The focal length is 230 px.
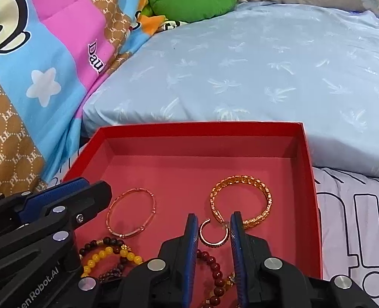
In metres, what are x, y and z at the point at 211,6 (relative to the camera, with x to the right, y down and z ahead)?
(0.063, -0.533, 0.699)

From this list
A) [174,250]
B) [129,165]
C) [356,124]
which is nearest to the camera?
[174,250]

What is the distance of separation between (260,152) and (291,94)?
9.7 cm

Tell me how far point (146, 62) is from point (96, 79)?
0.362 ft

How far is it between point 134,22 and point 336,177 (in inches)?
23.29

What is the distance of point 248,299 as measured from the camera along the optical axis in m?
0.058

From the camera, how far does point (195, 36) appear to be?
1.777 feet

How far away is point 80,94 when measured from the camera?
14.54 inches

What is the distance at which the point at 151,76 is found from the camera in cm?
38.3

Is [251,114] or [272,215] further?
[251,114]

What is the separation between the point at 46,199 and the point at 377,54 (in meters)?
0.604

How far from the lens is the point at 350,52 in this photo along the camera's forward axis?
1.155 ft

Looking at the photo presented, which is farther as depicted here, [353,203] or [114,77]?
[114,77]

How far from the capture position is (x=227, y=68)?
0.353 m

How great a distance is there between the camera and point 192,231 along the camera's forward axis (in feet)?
0.320

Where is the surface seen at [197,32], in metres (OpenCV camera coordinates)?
(0.016, -0.344, 0.581)

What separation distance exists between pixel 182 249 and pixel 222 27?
25.16 inches

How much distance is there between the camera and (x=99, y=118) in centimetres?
35.3

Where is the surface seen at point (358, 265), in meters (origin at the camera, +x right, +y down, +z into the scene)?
(0.135, 0.090, 0.132)

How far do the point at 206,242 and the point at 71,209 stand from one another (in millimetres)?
119

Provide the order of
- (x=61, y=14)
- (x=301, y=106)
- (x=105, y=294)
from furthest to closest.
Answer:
(x=61, y=14), (x=301, y=106), (x=105, y=294)

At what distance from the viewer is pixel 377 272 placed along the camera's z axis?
120 mm

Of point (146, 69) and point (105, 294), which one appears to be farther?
point (146, 69)
